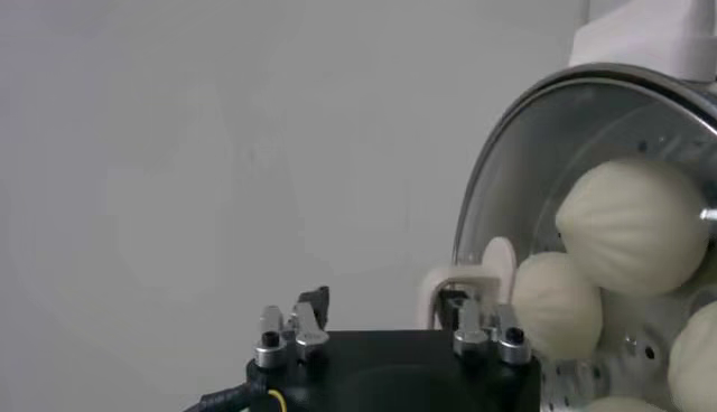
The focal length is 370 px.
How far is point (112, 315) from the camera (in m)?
0.522
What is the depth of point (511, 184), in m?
0.299
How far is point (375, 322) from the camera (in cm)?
52.5
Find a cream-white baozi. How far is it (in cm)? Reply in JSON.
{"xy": [556, 298], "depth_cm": 24.7}
